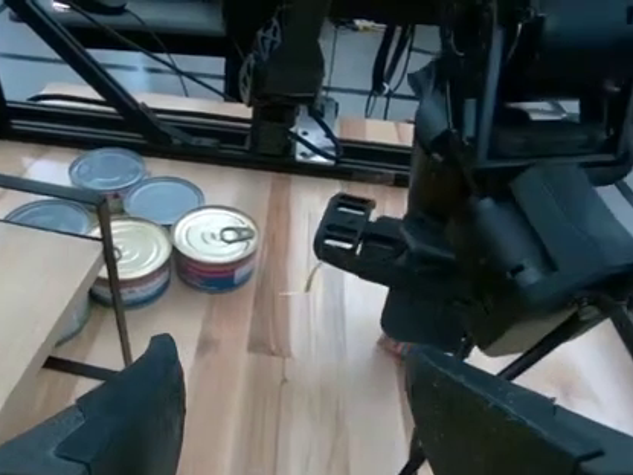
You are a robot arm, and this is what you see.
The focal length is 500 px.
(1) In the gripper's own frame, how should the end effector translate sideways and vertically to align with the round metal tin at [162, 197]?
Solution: Left 11.1 centimetres, down 5.0 centimetres
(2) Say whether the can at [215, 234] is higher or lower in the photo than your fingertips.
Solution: Higher
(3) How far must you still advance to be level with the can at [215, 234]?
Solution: ~36.5 centimetres
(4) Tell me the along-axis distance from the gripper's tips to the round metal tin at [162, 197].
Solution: ~42.7 centimetres
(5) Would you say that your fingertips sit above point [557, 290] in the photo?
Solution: No
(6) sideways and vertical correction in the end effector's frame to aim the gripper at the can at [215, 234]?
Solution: Left 5.0 centimetres, down 7.3 centimetres
